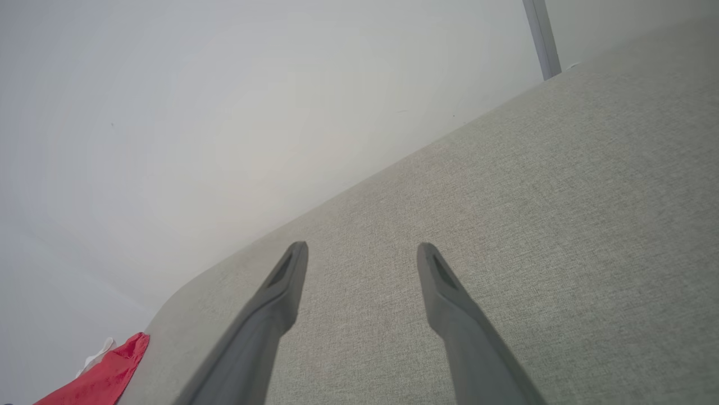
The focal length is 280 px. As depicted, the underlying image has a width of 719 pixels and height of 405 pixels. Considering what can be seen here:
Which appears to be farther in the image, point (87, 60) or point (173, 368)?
point (87, 60)

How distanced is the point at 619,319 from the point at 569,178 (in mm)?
115

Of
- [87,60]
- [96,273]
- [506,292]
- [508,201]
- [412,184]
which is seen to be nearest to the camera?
[506,292]

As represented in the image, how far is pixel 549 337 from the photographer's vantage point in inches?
6.04

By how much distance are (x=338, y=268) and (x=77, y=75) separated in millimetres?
641

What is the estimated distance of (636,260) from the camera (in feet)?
0.504

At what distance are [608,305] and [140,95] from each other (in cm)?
72.6

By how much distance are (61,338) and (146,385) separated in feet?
2.253

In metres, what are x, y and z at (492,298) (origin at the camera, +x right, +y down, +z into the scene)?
(0.090, 0.065, 0.186)

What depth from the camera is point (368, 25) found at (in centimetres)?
46.6

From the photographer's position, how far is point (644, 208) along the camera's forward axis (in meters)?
0.169

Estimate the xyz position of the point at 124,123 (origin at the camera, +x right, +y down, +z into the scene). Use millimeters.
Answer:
(-480, -162, 563)

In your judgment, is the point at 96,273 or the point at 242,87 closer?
the point at 242,87

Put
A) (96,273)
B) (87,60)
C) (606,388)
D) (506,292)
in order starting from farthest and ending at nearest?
(96,273) → (87,60) → (506,292) → (606,388)

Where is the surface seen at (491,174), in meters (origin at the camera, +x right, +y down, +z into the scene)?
(0.129, -0.026, 0.268)

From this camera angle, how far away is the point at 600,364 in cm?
13.4

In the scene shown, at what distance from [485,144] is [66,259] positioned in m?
1.179

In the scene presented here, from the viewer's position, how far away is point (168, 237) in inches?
29.64

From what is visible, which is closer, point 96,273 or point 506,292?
point 506,292

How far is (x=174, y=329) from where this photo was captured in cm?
47.4

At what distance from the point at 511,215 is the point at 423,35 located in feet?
1.274

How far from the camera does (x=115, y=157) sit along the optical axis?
0.611 meters

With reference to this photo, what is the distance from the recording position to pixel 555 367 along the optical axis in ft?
0.470
